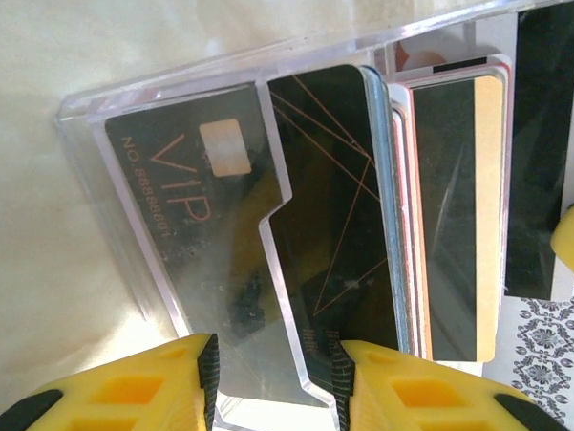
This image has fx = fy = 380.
How far off is the surface at <264, 185> from the surface at <366, 103>? Answer in a sentence.
=> The distance separating the surface at <366, 103> and the surface at <264, 185> is roughly 2.5 centimeters.
What's the camera depth reading for the surface at <94, 356>? Answer in a sentence.
=> The surface at <94, 356> lies at roughly 9.1 centimeters from the camera.
By what amount is the surface at <222, 255> deeper than the surface at <361, 101>? Answer in a sentence.
=> From the viewpoint, the surface at <222, 255> is farther than the surface at <361, 101> by approximately 2.2 centimeters.
How far do you reckon the surface at <222, 255> is from the surface at <94, 356>? Answer in a sentence.
=> The distance from the surface at <222, 255> to the surface at <94, 356> is 4.3 centimeters.
I'd like the distance from the camera to the surface at <265, 165>. Answer in a sentence.
=> The photo places the surface at <265, 165> at a depth of 7.2 centimeters.
Report the depth value at the surface at <366, 103>. Answer in a sentence.
=> The surface at <366, 103> lies at roughly 6.2 centimeters from the camera.
